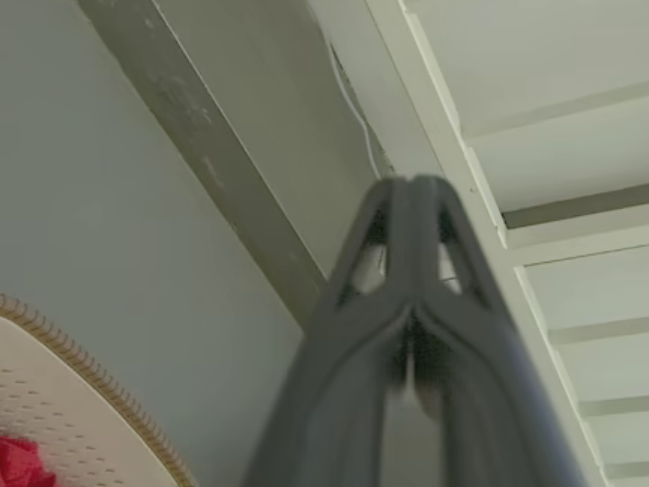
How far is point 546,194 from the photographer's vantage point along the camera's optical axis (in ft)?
3.952

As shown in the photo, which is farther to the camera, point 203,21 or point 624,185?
point 624,185

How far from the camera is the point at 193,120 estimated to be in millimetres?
775

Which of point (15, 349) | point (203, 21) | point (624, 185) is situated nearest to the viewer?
point (15, 349)

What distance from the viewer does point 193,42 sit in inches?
28.86

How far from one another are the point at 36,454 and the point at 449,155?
1.820ft

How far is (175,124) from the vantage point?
782 millimetres

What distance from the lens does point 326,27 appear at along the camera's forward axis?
102.8 cm

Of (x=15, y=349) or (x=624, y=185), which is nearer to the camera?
(x=15, y=349)

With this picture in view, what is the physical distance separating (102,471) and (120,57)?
0.397m

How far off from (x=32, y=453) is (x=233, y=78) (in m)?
0.426

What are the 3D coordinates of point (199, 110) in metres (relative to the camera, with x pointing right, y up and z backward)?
(-0.129, 0.138, -0.763)

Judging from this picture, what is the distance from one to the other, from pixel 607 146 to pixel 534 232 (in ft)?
0.788

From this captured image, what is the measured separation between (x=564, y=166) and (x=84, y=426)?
88.2 cm

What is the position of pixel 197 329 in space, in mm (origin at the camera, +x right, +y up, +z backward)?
(-131, -88, -795)

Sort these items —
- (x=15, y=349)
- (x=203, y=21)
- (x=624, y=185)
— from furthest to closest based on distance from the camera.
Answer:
(x=624, y=185) → (x=203, y=21) → (x=15, y=349)

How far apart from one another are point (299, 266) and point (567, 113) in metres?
0.368

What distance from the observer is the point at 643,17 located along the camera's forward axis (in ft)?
3.193

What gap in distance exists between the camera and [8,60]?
62.5 cm

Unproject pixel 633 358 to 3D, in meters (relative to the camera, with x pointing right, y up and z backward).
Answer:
(0.501, -0.187, -1.188)

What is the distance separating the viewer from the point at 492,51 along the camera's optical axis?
106.6 cm

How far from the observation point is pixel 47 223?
63.7 centimetres
